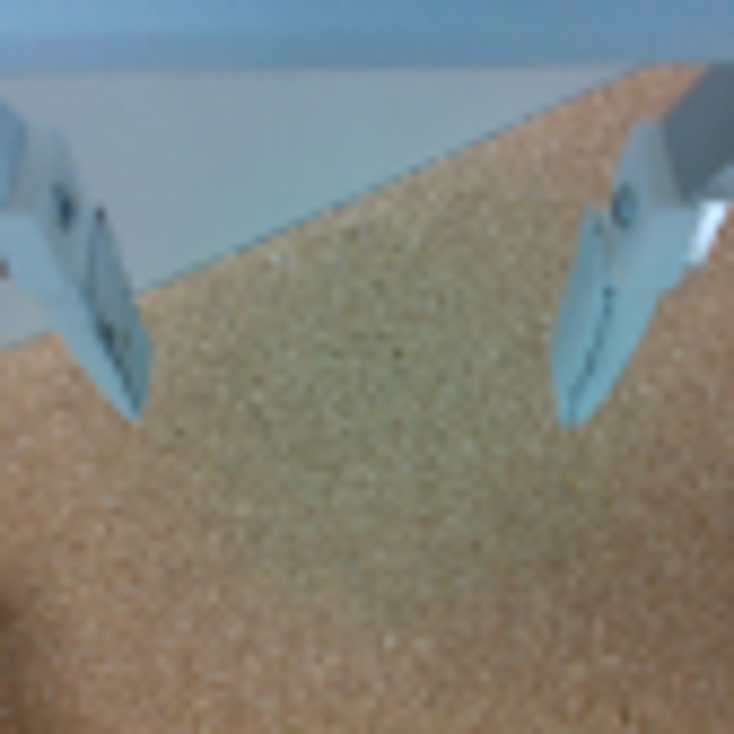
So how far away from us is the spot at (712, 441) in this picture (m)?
0.398
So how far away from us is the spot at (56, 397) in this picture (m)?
0.477
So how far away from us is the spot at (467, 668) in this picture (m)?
0.365
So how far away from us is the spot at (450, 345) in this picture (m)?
0.437
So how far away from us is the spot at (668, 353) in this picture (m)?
0.426
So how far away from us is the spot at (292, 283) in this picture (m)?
0.487
